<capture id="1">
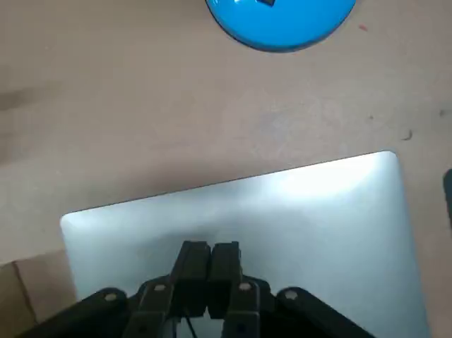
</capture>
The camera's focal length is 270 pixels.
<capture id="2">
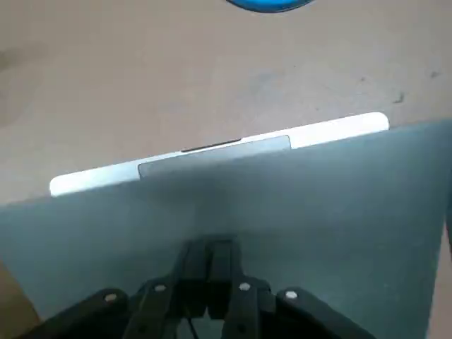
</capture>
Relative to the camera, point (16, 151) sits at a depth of 25.4 cm.
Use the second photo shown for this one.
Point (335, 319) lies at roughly 8.6 cm from the camera.
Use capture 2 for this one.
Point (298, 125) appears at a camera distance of 24.1 cm.
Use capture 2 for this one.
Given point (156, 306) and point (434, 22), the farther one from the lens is point (434, 22).
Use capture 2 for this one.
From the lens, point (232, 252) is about 13.4 cm away.
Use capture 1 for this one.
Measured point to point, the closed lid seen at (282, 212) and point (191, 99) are 13.1 cm apart.
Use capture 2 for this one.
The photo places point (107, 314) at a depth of 9.2 cm.
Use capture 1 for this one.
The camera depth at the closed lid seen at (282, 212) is 24.2 cm.
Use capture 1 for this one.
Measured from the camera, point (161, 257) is 24.9 cm away.
